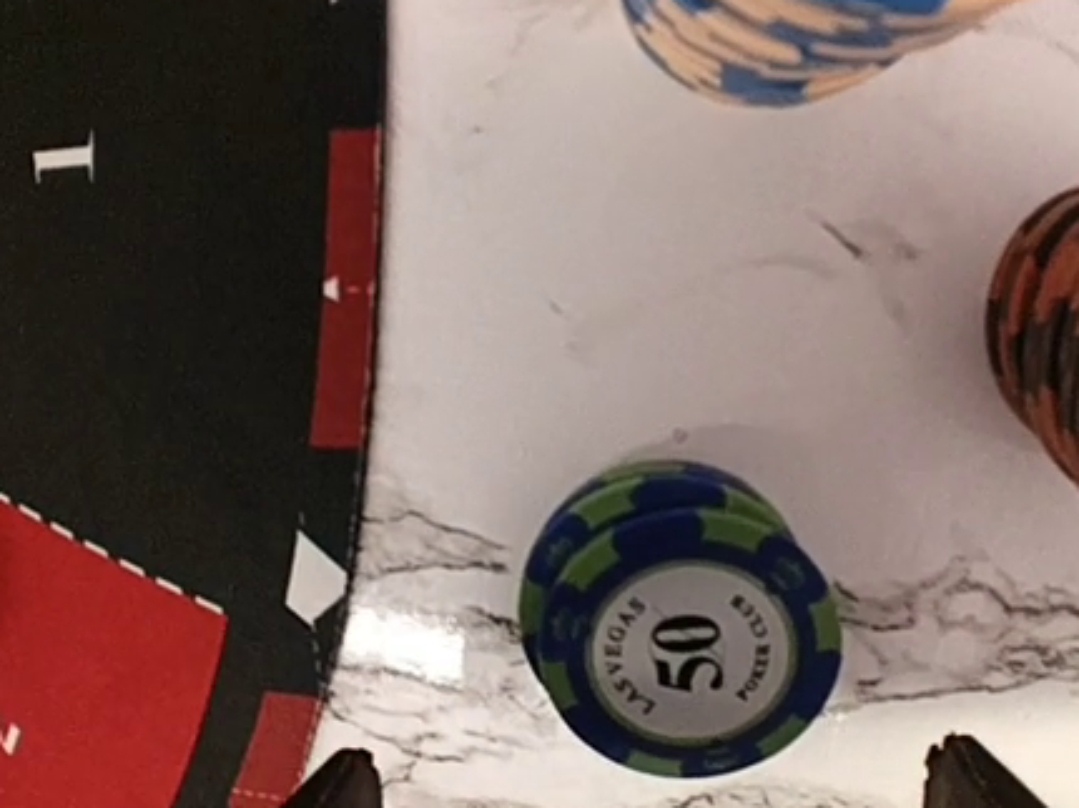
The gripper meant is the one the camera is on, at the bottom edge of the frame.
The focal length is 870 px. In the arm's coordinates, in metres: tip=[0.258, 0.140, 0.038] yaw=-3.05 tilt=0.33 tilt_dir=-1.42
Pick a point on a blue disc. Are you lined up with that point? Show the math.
Blue disc: pixel (693, 628)
Going straight down, the gripper lands at: (657, 729)
Error right in the image ≈ 0.005 m
Error up in the image ≈ 0.015 m
Image right, in the arm's axes = (cos(yaw), sin(yaw)) = (cos(-3.05), sin(-3.05)) = (-0.996, -0.091)
Image up, in the arm's axes = (-sin(yaw), cos(yaw)) = (0.091, -0.996)
Move = error right * image right + error up * image up = 0.005 * (-0.996, -0.091) + 0.015 * (0.091, -0.996) = (-0.004, -0.015) m
Goal = tip + move = (0.258, 0.140) + (-0.004, -0.015) = (0.254, 0.125) m
Distance to move = sqrt((-0.004)^2 + (-0.015)^2) = 0.016 m
Lined up (within 0.02 m)? 0.016 < 0.02, so yes
